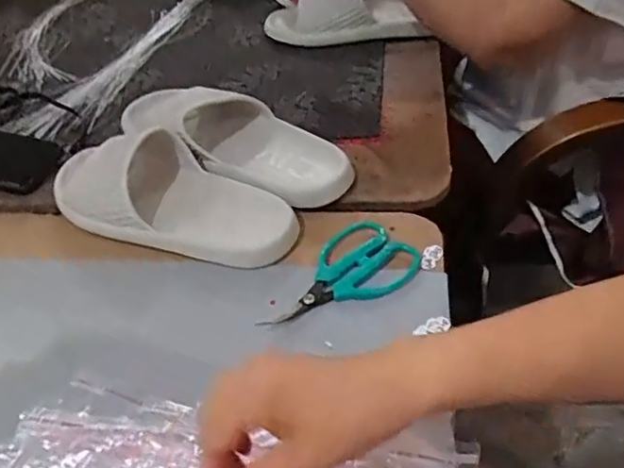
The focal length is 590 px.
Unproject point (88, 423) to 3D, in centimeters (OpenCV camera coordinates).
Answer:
(-15.3, 13.0, 41.4)

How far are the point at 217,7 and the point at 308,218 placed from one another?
615 mm

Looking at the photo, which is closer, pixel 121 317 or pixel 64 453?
pixel 64 453

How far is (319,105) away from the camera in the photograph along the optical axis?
729 millimetres

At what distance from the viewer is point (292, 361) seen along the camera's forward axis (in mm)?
317

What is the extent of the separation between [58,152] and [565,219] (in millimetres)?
727

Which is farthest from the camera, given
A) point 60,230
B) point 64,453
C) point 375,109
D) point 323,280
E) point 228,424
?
point 375,109

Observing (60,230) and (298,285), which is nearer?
(298,285)

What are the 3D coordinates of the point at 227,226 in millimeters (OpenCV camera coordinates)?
(-81, -7, 568)

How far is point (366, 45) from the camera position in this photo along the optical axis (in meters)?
0.832

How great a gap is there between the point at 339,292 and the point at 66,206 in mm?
305

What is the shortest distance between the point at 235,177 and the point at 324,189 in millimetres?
96

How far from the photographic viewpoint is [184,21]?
990 mm

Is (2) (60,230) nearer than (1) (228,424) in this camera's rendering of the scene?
No

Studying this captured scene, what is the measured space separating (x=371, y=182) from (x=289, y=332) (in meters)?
0.207

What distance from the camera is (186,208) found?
58.5 centimetres

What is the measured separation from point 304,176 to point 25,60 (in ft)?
1.968

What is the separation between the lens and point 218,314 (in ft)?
1.696

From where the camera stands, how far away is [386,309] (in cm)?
48.9

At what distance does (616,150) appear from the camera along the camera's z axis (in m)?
0.778

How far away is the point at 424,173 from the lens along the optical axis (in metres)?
0.608

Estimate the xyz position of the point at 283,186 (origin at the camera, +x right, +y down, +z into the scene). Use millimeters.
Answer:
(-28, -48, 598)

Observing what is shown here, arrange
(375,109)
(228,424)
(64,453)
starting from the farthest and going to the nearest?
(375,109) > (64,453) > (228,424)
